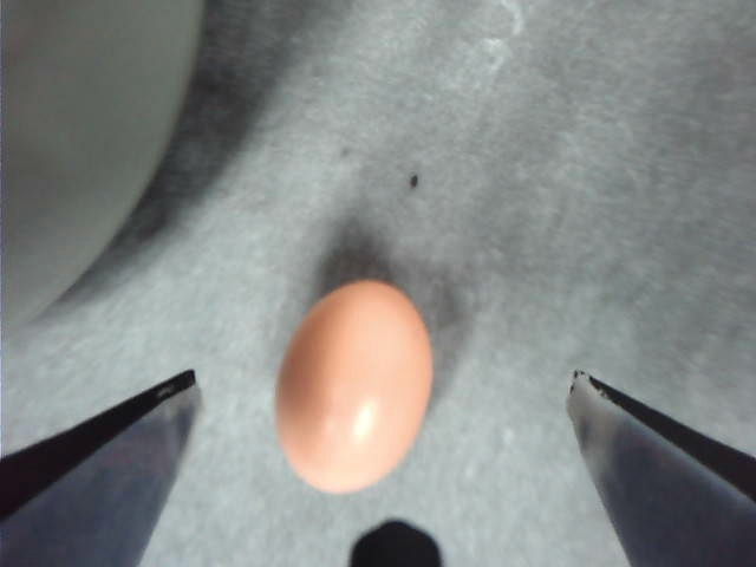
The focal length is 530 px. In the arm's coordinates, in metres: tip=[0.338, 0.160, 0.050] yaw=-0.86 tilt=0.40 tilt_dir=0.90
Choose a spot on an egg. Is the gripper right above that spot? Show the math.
Egg: pixel (356, 383)
Where the gripper would land: (388, 380)
Error right in the picture: about -0.008 m
Error up in the picture: about -0.001 m
Picture right, in the arm's axes = (cos(yaw), sin(yaw)) = (cos(-0.86), sin(-0.86)) = (0.652, -0.758)
Picture up, in the arm's axes = (-sin(yaw), cos(yaw)) = (0.758, 0.652)
Move = error right * picture right + error up * picture up = -0.008 * (0.652, -0.758) + (-0.001) * (0.758, 0.652) = (-0.006, 0.005) m
New position = tip + move = (0.338, 0.160) + (-0.006, 0.005) = (0.332, 0.165) m
Distance to move = sqrt((-0.006)^2 + 0.005^2) = 0.008 m
Lined up (within 0.02 m)? 0.008 < 0.02, so yes
